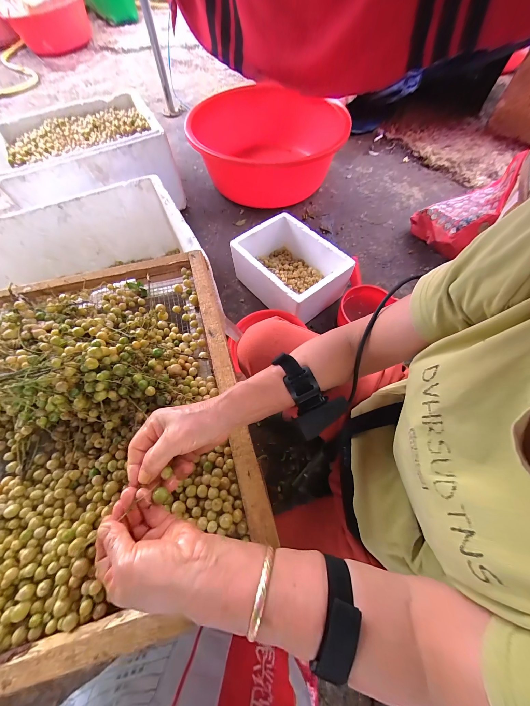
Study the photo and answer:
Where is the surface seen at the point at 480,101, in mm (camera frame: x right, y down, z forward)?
(1400, -1636, 1590)

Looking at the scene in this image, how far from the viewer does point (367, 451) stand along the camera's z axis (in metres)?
0.337

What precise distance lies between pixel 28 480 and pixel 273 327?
42.7cm

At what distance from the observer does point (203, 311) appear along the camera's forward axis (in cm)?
45.8

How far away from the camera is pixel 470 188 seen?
1277mm

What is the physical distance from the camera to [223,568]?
207mm

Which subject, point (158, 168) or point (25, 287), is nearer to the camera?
point (25, 287)

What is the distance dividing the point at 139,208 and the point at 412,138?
5.566 ft

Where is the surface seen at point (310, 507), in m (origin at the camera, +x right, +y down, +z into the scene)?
(0.087, 0.297, 0.470)

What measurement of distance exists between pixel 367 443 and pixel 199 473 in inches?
9.40

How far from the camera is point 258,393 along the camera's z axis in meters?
0.290

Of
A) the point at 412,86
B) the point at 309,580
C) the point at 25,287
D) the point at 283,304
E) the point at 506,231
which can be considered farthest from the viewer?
the point at 412,86

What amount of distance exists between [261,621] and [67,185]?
4.536 feet

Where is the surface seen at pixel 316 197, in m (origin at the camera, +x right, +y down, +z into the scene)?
(0.266, -0.799, 1.255)

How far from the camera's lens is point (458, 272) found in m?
0.213

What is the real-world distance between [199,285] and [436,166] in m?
1.681

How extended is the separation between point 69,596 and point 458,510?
41.2cm

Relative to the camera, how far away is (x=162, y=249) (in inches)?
39.57

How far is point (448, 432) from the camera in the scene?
0.656 ft

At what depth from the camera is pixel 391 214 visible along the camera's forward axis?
1.194m

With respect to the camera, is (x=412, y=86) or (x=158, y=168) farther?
(x=412, y=86)

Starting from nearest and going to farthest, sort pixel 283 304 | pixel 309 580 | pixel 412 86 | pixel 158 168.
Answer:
pixel 309 580
pixel 283 304
pixel 158 168
pixel 412 86

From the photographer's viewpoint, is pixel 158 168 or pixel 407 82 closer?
pixel 158 168
